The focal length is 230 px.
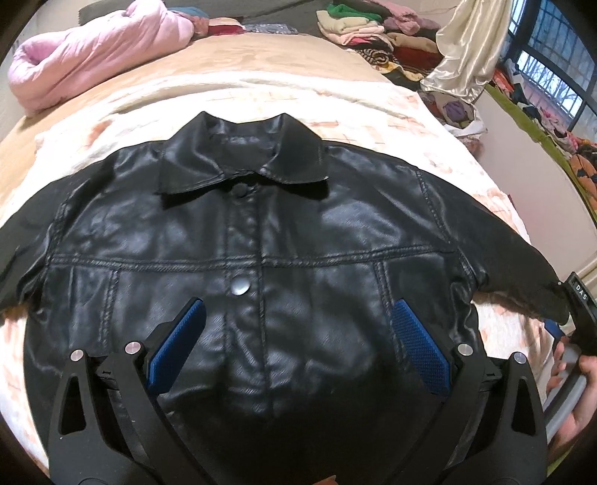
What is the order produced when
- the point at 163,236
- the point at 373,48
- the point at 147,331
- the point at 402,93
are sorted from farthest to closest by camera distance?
1. the point at 373,48
2. the point at 402,93
3. the point at 163,236
4. the point at 147,331

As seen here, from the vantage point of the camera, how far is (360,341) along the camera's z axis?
0.148 metres

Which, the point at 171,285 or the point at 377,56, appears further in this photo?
the point at 377,56

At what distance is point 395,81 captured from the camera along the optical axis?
46.07 inches

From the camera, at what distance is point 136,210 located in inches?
6.92

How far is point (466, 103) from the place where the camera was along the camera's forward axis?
3.404ft

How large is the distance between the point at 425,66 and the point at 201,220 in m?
1.835

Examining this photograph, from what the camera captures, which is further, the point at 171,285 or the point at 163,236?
the point at 163,236

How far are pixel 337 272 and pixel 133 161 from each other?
0.245 m

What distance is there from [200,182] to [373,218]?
162mm

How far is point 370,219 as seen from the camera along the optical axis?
0.673 ft

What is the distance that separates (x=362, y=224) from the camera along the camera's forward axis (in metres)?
0.202

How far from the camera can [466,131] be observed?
1.002 m

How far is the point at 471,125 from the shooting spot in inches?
39.01

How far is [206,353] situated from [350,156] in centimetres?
24.2

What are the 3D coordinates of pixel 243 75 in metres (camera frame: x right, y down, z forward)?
(-0.121, -0.354, 0.402)

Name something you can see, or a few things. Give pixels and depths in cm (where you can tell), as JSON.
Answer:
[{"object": "pink quilt", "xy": [93, 49]}, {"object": "bed", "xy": [261, 93], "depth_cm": 37.2}, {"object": "black leather jacket", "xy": [261, 238], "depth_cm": 18.4}]

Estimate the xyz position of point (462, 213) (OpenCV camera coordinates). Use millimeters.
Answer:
(192, -28, 219)
